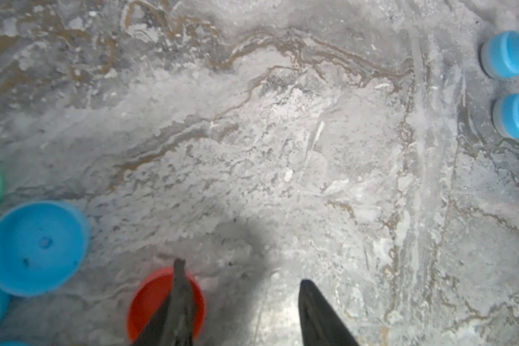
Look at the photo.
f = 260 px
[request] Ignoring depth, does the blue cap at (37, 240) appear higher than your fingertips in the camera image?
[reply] yes
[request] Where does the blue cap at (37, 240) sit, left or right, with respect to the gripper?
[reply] left
